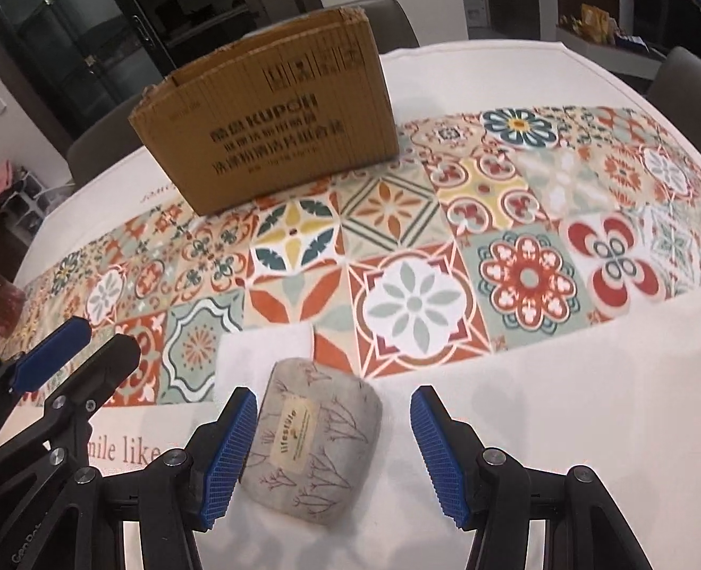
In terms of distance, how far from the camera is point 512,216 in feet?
0.83

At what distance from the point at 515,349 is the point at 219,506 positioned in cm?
19.4

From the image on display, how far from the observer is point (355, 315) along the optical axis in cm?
23.8

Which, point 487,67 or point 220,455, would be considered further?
point 487,67

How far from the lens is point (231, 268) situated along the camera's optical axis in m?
0.30

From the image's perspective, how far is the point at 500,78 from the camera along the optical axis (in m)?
0.39

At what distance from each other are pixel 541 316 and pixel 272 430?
0.652ft

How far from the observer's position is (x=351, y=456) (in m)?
0.16

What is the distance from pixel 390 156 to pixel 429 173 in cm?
4.3

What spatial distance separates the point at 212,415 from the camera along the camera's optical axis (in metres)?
0.22

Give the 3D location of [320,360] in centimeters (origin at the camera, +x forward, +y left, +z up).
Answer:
(22.6, 2.1, -5.3)

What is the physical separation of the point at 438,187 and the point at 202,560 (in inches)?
14.52

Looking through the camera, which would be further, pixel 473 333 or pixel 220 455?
pixel 473 333

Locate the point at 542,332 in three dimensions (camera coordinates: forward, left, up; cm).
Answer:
(19.7, -13.3, -3.0)

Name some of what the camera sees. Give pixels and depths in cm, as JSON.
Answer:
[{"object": "cardboard box", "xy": [270, 122], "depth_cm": 26.3}, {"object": "white folded cloth", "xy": [264, 361], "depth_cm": 23.5}, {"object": "patterned cloth", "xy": [594, 366], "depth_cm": 17.4}, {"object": "small grey pouch", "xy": [315, 451], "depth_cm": 17.0}]

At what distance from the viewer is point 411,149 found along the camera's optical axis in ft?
1.07

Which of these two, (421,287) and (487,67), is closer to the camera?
(421,287)

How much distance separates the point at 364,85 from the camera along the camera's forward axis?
0.804 ft
